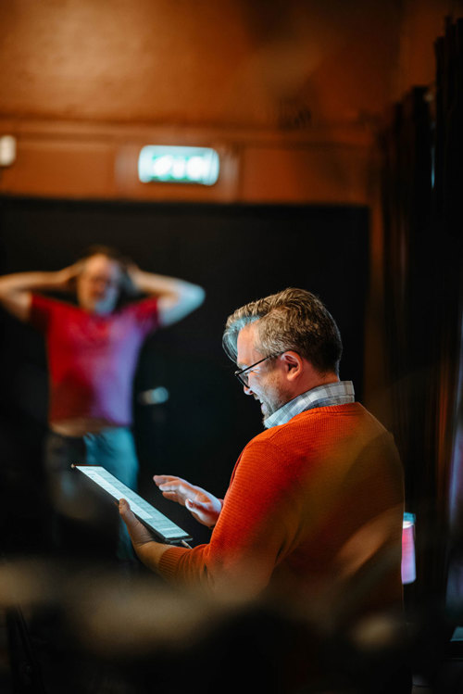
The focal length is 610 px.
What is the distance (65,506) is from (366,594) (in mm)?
2398

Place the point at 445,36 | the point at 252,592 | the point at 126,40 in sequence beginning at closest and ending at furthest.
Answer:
the point at 252,592, the point at 445,36, the point at 126,40

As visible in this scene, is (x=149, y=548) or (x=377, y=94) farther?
(x=377, y=94)

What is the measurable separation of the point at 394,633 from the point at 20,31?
12.2 feet

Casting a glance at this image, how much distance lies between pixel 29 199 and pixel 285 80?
5.63 ft

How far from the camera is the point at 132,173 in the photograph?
3727mm

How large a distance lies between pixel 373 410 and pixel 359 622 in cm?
218

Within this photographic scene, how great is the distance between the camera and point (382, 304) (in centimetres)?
357

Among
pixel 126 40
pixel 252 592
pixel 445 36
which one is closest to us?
pixel 252 592

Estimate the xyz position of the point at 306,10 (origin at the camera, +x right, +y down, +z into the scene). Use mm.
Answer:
(447, -2016, 3635)

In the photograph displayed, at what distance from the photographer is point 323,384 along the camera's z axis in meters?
1.41

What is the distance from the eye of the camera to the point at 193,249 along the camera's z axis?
3758mm

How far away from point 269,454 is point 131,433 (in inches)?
90.0

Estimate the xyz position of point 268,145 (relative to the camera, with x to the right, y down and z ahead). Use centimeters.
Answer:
(22, -123, 370)

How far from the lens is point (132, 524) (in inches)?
57.2

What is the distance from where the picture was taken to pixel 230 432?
367cm

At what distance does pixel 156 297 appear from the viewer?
368 cm

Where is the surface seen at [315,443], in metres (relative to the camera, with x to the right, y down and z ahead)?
(0.17, 0.20, 1.26)

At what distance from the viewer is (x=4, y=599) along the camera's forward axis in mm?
2152

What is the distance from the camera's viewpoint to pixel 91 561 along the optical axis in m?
3.23

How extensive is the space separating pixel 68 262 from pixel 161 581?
202 cm

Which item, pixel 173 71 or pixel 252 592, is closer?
pixel 252 592

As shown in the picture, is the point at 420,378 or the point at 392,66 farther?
the point at 392,66
